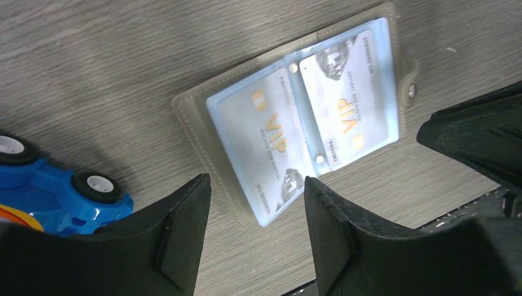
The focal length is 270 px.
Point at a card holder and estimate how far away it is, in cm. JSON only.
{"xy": [265, 98], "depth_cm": 16.5}
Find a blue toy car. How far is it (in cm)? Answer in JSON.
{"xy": [56, 200], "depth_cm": 14.1}
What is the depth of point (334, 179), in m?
0.224
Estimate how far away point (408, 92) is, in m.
0.212
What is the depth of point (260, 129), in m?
0.167
